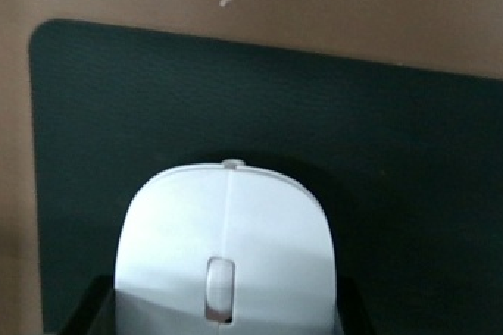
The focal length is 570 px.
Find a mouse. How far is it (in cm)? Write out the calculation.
Location: (222, 297)
Endpoints: (115, 298), (334, 298)
Apparent size = 334 − 115 = 219 px
Physical size ≈ 5.7 cm
Depth = focal length × physical size / apparent size = 570 × 5.7 / 219 = 14.8 cm
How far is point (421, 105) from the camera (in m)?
0.146
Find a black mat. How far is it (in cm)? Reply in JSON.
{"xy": [446, 187], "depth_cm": 15.1}
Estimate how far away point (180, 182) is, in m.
0.145
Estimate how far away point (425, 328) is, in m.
0.165
